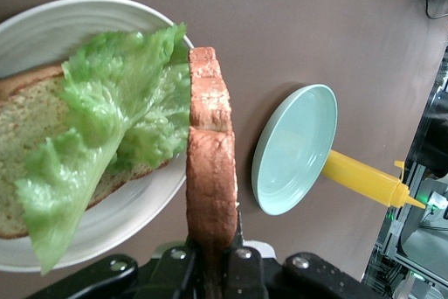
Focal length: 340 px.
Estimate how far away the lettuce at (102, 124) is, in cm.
21.9
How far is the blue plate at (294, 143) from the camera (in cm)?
46.8
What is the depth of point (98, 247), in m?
0.265
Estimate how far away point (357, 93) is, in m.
0.649
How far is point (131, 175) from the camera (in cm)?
26.9
